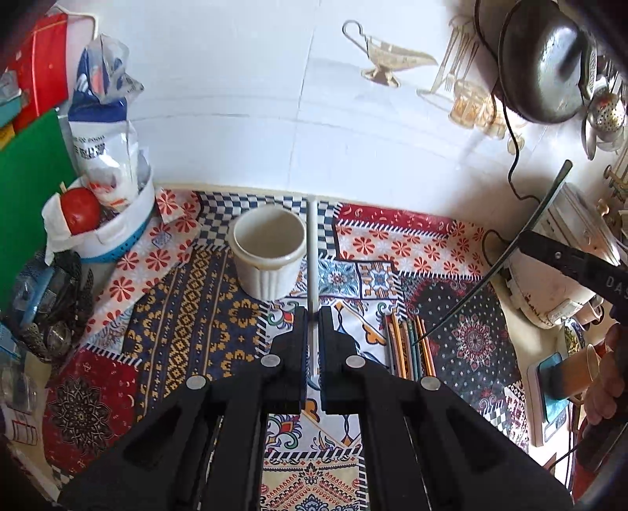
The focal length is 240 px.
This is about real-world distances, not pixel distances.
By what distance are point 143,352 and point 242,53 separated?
397mm

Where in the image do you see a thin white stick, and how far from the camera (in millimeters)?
(312,252), 136 millimeters

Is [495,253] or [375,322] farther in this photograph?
[495,253]

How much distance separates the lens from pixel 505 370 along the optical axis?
0.290 metres

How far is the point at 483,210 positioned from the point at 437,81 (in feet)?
0.987

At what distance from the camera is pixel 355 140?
32.5 cm

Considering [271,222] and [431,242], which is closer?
[271,222]

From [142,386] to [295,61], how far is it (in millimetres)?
440

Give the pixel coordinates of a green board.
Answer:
[31, 189]

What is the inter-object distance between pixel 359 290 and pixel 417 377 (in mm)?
153

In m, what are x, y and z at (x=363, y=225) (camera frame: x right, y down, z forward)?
(0.091, -0.052, 0.438)

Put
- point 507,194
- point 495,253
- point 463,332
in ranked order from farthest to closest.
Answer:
1. point 495,253
2. point 507,194
3. point 463,332

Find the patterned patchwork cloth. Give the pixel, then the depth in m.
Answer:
[196, 315], 0.278 m

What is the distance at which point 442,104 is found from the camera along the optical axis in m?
0.265

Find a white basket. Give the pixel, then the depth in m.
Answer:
[130,232], 0.257 m

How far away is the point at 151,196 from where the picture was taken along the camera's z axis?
0.295m

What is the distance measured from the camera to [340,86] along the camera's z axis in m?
0.260

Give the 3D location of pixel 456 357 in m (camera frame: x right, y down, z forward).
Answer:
(0.221, 0.162, 0.302)

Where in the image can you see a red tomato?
(81, 210)

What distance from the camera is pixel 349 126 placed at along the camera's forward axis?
1.008 feet

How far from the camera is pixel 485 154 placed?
320 mm

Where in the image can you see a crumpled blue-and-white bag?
(106,130)

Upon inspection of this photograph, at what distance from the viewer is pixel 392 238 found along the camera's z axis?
0.435 meters
